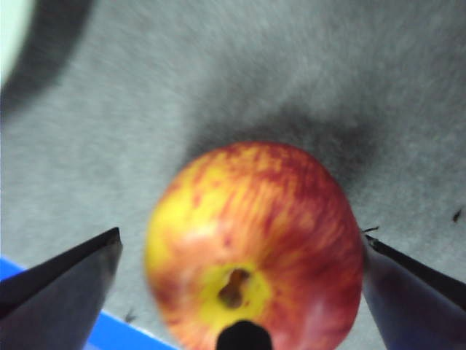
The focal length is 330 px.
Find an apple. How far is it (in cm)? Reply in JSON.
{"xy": [270, 197], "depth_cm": 9.5}
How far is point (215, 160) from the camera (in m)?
0.108
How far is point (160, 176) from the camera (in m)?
0.153
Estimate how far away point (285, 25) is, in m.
0.132
